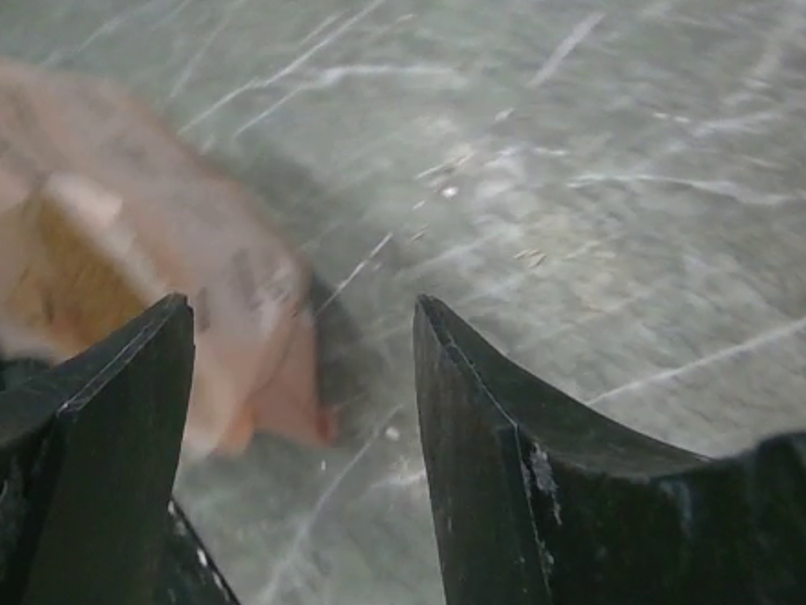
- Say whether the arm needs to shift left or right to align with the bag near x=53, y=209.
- Left
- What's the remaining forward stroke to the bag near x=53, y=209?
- 3.2 inches
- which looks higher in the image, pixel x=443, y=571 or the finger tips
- The finger tips
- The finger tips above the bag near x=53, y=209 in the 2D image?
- No
